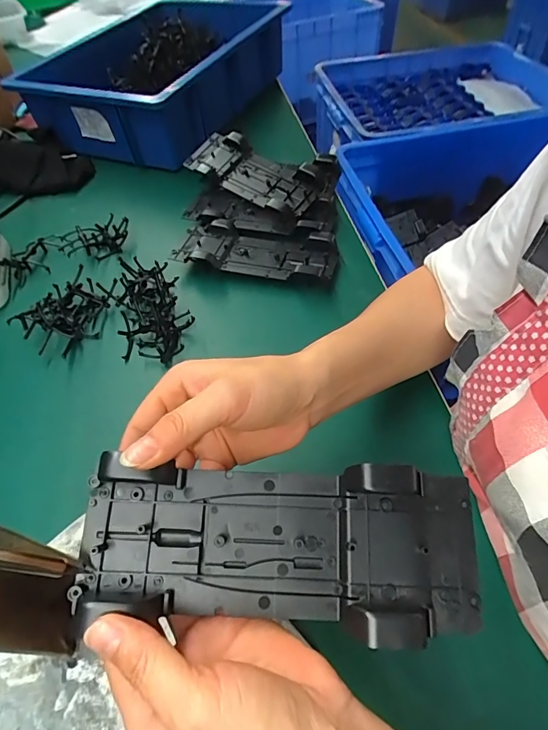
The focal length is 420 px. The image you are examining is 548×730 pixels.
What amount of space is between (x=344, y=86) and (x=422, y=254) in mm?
779

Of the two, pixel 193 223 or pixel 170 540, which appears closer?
pixel 170 540

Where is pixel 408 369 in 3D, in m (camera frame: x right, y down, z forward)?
(0.110, 0.004, 0.341)

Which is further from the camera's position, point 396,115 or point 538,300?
point 396,115

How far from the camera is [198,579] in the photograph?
8.06 inches

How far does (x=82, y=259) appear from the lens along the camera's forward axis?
54.6cm

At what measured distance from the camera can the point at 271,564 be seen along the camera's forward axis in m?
0.208

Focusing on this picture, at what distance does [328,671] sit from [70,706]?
187mm

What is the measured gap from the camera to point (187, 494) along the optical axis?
0.216m

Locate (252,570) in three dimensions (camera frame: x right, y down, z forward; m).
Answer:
(-0.011, 0.102, 0.207)

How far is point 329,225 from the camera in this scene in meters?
0.533

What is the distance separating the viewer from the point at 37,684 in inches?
10.68

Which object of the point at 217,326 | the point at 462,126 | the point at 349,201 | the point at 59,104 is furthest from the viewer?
the point at 462,126

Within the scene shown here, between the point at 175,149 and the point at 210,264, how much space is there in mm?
332

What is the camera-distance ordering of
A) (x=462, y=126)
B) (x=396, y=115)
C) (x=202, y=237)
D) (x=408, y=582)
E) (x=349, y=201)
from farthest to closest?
(x=396, y=115) > (x=462, y=126) > (x=349, y=201) > (x=202, y=237) > (x=408, y=582)

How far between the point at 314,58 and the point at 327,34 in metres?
0.118

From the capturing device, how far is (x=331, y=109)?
115.9cm

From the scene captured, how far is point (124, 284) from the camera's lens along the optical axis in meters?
0.468

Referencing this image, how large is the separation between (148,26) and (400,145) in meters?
0.616

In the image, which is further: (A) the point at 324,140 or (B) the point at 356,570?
(A) the point at 324,140

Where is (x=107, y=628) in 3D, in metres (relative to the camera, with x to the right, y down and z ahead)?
(-0.069, 0.110, 0.173)

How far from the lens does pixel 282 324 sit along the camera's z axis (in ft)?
1.566

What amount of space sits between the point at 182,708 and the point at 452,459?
0.949 feet
